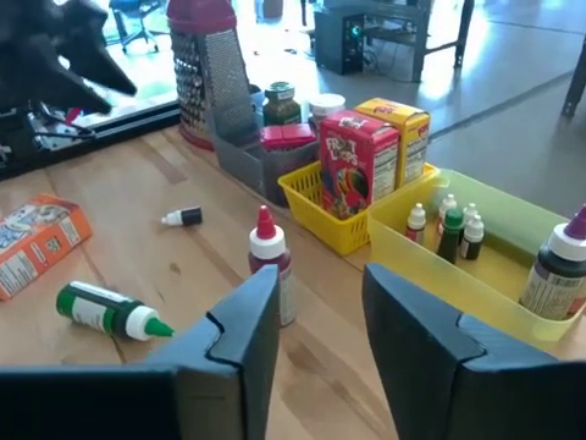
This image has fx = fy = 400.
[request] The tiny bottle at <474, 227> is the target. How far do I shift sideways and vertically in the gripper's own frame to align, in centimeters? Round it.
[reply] 17 cm right, then 9 cm down
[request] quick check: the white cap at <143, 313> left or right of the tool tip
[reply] left
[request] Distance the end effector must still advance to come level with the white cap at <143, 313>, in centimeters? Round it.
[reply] 19 cm
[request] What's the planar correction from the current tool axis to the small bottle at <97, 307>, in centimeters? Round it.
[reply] 18 cm left, then 14 cm down
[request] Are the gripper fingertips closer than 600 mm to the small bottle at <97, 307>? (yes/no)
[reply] yes
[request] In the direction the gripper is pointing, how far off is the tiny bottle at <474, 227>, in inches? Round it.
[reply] 10 in
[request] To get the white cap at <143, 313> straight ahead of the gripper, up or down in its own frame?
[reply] down
